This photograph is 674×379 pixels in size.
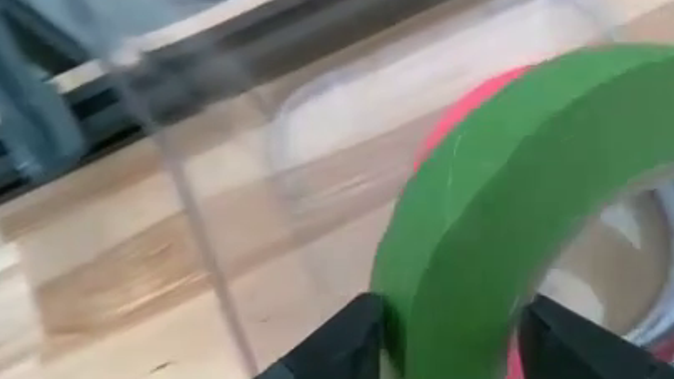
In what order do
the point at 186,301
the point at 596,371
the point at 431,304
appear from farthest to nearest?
the point at 186,301, the point at 431,304, the point at 596,371

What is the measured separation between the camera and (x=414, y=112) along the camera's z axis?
210mm

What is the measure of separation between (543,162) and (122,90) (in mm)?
173

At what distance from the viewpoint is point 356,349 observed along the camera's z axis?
77mm

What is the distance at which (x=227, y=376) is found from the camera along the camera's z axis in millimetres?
200

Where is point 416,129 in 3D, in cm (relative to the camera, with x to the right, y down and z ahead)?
(3.1, -2.3, 20.9)

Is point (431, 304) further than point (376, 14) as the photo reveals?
No

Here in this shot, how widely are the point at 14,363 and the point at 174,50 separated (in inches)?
5.18

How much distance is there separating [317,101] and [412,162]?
45mm

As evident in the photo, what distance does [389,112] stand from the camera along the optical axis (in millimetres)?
212

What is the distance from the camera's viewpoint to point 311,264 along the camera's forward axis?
0.669ft

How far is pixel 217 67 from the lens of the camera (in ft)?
0.700

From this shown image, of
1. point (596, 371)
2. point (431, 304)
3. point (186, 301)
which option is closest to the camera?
point (596, 371)

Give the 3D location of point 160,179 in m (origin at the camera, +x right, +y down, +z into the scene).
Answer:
(-0.068, -0.003, 0.222)

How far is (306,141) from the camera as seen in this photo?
215mm

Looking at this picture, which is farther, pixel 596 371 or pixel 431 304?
pixel 431 304

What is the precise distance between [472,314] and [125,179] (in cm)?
17.2

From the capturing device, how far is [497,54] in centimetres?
21.0

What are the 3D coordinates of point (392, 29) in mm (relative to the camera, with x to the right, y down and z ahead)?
(23, -63, 218)

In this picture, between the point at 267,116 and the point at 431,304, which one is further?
the point at 267,116

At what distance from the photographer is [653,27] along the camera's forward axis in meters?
0.203

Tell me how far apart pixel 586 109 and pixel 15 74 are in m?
0.191

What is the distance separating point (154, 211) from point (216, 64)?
0.201 ft
